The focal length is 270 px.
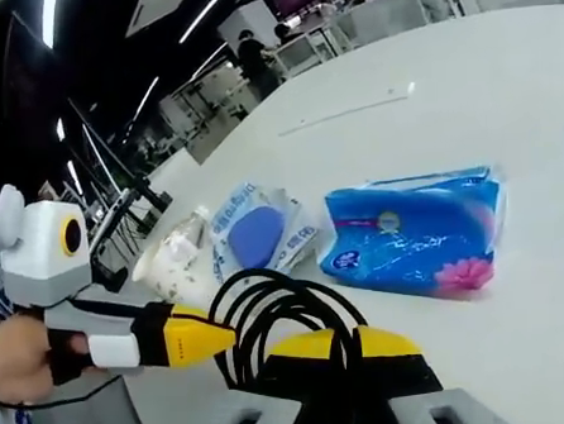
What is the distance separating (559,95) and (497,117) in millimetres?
93

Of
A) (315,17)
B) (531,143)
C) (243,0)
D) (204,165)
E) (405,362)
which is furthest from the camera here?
(243,0)

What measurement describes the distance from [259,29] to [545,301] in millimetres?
5320

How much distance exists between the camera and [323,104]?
544 mm

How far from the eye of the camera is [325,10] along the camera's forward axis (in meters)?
2.830

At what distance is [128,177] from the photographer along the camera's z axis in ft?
2.666

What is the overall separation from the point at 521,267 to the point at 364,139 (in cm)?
25.8

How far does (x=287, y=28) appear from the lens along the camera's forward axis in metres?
2.554

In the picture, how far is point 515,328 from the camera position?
91 mm

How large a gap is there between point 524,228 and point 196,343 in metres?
0.223

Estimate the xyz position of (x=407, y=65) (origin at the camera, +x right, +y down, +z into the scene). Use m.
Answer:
(0.241, -0.306, 0.441)

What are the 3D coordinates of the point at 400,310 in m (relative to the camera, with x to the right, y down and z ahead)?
(0.074, 0.065, 0.151)

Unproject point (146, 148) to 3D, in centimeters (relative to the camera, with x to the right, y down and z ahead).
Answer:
(-290.2, -126.7, 494.7)

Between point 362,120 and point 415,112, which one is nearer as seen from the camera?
point 415,112

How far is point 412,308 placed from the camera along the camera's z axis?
0.479 feet

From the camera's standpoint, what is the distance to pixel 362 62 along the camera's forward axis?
649 mm

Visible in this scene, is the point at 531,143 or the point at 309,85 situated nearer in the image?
the point at 531,143

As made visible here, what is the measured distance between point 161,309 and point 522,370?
0.224 meters

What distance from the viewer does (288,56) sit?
2.584m

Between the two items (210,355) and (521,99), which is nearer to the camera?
(210,355)

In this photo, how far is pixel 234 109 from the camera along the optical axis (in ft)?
14.672

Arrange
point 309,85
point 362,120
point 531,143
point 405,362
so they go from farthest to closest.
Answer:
1. point 309,85
2. point 362,120
3. point 531,143
4. point 405,362

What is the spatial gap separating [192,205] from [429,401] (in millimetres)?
650
